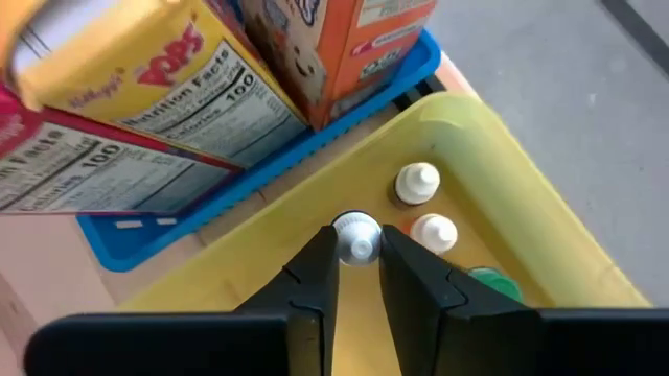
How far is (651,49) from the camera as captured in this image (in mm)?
1094

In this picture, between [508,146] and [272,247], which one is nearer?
[508,146]

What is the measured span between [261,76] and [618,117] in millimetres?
1339

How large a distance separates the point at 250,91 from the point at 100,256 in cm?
8.1

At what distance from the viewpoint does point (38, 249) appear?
0.18 m

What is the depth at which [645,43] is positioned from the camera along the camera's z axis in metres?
1.10

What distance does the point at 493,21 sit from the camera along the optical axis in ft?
3.65

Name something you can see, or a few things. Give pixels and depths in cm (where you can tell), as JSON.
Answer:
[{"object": "green cap", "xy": [486, 280]}, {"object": "tiny white-capped bottle", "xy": [355, 236], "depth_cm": 10.4}, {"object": "yellow bin", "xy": [502, 167], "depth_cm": 12.7}]

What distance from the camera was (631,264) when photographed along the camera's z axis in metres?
0.98

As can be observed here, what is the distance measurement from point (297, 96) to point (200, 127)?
6.0 centimetres

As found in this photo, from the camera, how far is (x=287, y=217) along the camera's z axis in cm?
14.0

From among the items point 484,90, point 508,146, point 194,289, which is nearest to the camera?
point 508,146

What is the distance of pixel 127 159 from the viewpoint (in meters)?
0.10

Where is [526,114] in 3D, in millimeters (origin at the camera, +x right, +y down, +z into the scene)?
(611, -227, 1056)

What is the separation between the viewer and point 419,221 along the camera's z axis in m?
0.14

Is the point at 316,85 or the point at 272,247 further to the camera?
the point at 272,247

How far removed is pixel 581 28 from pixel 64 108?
1450 millimetres

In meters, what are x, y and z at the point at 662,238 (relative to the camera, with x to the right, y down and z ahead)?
(0.981, 0.154, 0.996)
